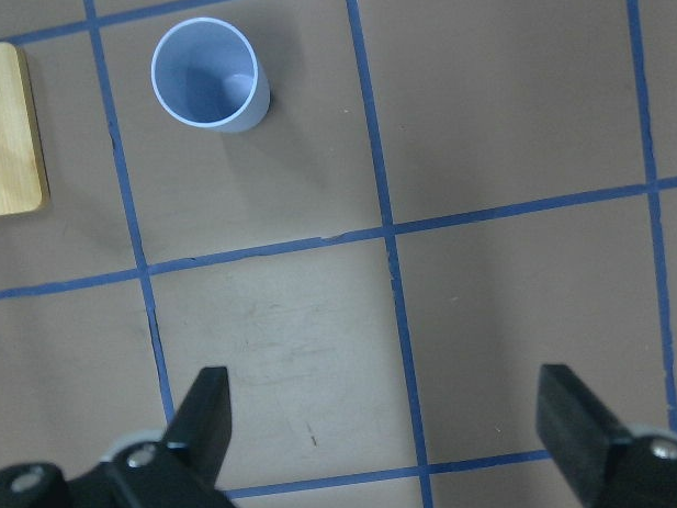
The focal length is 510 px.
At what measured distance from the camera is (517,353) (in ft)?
1.585

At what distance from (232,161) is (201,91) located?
67 millimetres

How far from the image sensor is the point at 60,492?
0.316 ft

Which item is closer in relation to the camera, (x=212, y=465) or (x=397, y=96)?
(x=212, y=465)

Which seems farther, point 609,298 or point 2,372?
point 2,372

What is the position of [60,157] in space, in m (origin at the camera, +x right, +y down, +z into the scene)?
(-0.264, -0.092, 0.490)

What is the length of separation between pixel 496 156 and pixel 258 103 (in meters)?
0.217

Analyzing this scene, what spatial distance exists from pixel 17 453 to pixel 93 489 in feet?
1.761

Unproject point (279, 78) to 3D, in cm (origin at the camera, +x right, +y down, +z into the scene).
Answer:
(-5.4, -16.1, 46.9)

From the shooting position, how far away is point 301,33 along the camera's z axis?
18.25 inches

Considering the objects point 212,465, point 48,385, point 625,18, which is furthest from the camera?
point 48,385

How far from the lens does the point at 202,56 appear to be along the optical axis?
425mm

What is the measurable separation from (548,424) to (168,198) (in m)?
0.425

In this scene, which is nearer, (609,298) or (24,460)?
(609,298)

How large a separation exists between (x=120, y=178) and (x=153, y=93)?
3.35 inches

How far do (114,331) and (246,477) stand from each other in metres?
0.195

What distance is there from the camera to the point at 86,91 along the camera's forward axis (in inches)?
18.96

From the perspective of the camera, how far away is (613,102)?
0.453m

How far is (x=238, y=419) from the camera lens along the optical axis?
50.8 centimetres

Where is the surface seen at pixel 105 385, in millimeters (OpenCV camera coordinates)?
(-231, 131, 512)

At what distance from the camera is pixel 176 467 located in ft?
0.325

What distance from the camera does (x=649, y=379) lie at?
478mm

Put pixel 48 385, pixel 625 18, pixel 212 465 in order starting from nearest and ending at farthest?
1. pixel 212 465
2. pixel 625 18
3. pixel 48 385
